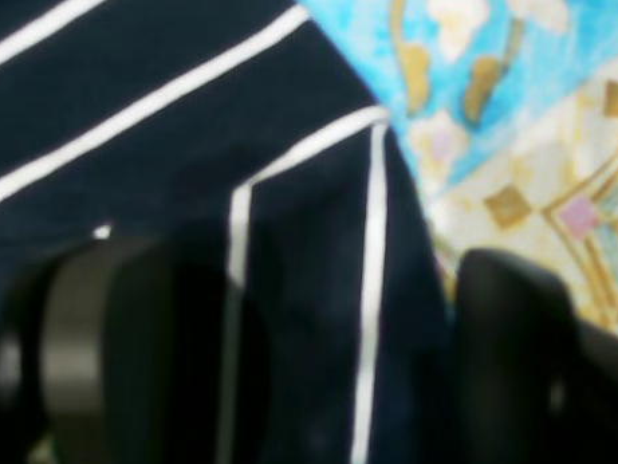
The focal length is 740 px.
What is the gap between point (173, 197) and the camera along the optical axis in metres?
0.148

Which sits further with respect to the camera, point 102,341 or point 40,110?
point 40,110

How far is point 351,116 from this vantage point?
15.3 cm

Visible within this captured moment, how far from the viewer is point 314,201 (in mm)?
149

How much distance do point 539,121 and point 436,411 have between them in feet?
0.207

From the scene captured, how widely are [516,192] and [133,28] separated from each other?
8.4 centimetres

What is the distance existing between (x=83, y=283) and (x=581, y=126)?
111 millimetres

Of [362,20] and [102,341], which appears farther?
[362,20]

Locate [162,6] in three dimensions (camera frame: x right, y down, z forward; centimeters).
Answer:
(-2.9, -4.5, 15.3)

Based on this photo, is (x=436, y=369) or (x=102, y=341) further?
(x=436, y=369)

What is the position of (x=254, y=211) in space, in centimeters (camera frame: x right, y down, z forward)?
(-1.1, -0.4, 14.8)

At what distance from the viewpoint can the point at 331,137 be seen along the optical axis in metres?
0.152

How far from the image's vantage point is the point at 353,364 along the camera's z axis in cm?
14.5

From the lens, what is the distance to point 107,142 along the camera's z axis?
0.149 m

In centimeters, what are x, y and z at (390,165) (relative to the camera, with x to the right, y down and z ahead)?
(1.6, -1.3, 15.1)

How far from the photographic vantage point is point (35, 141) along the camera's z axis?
0.148 m

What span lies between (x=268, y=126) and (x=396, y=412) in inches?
2.47

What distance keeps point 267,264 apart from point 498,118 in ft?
0.184

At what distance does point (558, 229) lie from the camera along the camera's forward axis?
0.153 metres

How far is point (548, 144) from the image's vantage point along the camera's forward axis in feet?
0.509
